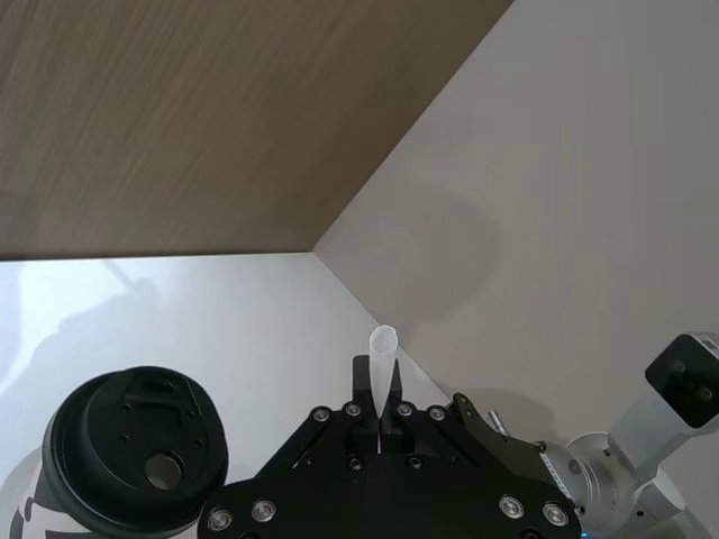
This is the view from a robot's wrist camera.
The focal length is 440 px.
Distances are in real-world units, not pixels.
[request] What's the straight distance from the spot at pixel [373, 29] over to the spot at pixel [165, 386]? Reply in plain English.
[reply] Roughly 16.8 inches in a straight line.
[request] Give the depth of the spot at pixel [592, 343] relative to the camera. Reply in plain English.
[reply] Depth: 24.9 inches.
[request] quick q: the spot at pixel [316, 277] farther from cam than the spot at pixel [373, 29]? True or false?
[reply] true
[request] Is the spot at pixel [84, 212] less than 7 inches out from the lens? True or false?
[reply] false
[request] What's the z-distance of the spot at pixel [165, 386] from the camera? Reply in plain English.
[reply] Approximately 9.5 inches.
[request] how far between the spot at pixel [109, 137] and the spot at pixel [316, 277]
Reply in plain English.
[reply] That's roughly 18.0 inches.
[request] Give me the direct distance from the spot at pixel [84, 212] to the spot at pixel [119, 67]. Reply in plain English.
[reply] Looks like 5.6 inches.
